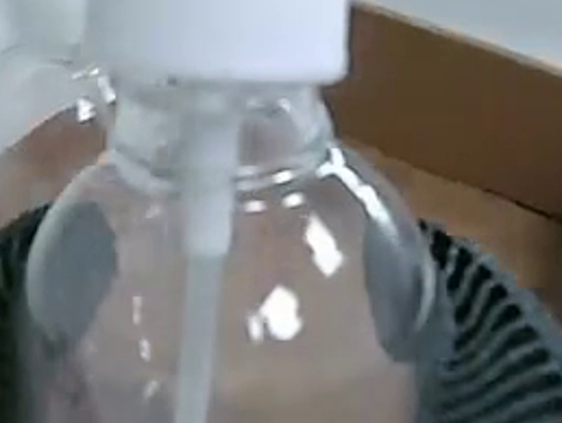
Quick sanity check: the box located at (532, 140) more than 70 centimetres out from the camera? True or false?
false
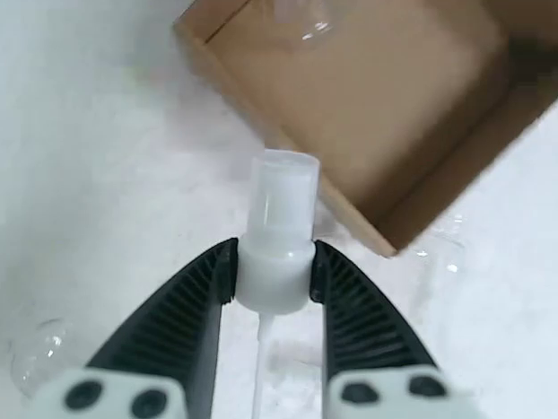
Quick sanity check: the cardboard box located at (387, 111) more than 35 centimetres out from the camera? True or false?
false
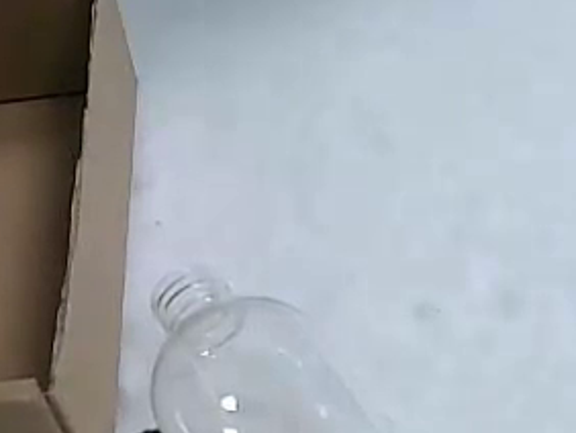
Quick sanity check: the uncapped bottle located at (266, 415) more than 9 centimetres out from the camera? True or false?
true
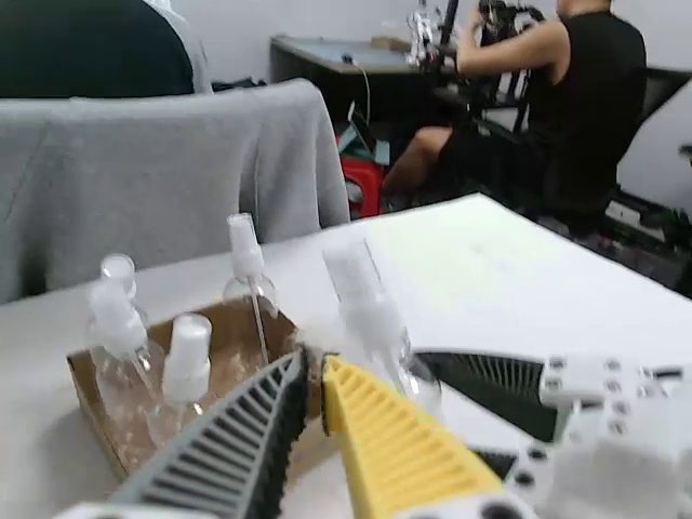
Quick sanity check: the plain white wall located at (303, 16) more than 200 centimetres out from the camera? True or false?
true
